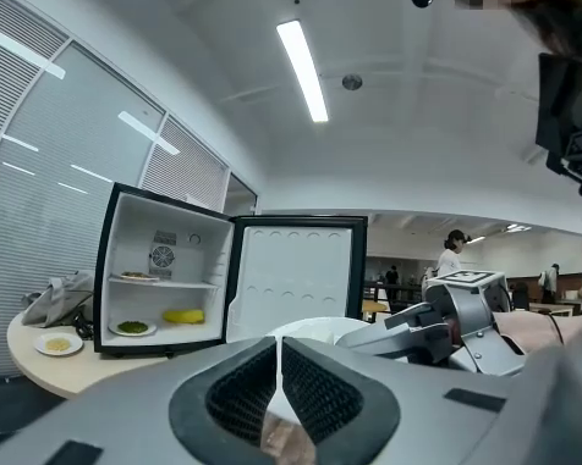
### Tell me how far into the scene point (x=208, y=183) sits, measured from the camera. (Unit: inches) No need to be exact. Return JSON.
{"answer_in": 82}

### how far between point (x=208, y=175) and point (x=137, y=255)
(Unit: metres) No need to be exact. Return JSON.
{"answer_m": 1.79}

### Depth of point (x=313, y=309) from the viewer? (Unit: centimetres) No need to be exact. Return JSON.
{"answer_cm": 48}

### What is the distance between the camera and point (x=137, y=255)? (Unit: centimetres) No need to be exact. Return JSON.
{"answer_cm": 54}

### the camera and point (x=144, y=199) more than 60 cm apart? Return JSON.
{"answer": false}

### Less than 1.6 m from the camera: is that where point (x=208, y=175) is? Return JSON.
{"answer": false}

